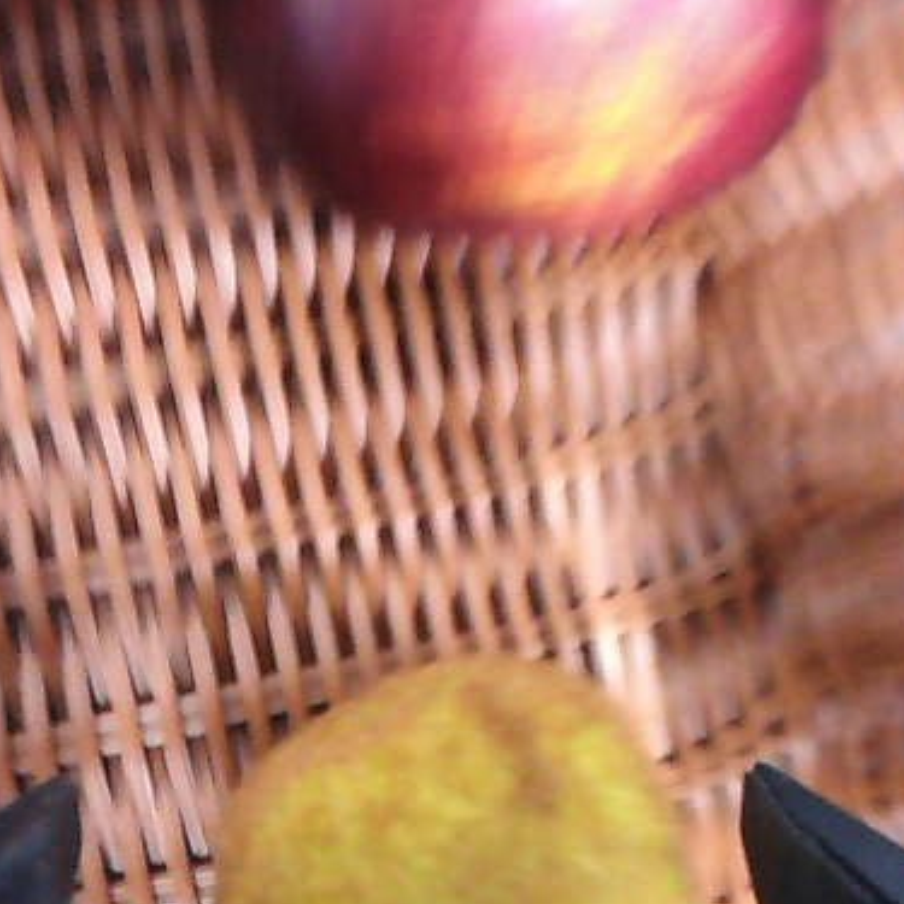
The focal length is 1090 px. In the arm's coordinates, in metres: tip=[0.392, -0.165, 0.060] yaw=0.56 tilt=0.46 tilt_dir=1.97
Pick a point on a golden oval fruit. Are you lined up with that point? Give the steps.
Golden oval fruit: pixel (471, 900)
Where the gripper would land: (424, 801)
Offset right in the image ≈ 0.002 m
Offset up in the image ≈ -0.006 m
Image right, in the arm's axes = (cos(yaw), sin(yaw)) = (cos(0.56), sin(0.56)) = (0.847, 0.531)
Image up, in the arm's axes = (-sin(yaw), cos(yaw)) = (-0.531, 0.847)
Move = offset right × image right + offset up × image up = 0.002 × (0.847, 0.531) + (-0.006) × (-0.531, 0.847) = (0.005, -0.004) m
Goal = tip + move = (0.392, -0.165) + (0.005, -0.004) = (0.397, -0.169) m
Distance to move = √(0.005² + (-0.004)²) = 0.006 m
Lined up (within 0.02 m)? 0.006 < 0.02, so yes
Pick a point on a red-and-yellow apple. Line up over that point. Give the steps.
Red-and-yellow apple: pixel (519, 68)
Where the gripper would land: (424, 801)
Offset right in the image ≈ 0.006 m
Offset up in the image ≈ 0.070 m
Image right, in the arm's axes = (cos(yaw), sin(yaw)) = (cos(0.56), sin(0.56)) = (0.847, 0.531)
Image up, in the arm's axes = (-sin(yaw), cos(yaw)) = (-0.531, 0.847)
Move = offset right × image right + offset up × image up = 0.006 × (0.847, 0.531) + 0.070 × (-0.531, 0.847) = (-0.032, 0.062) m
Goal = tip + move = (0.392, -0.165) + (-0.032, 0.062) = (0.360, -0.103) m
Distance to move = √((-0.032)² + 0.062²) = 0.070 m
Lined up before moving (within 0.02 m)? 0.070 ≥ 0.02, so no
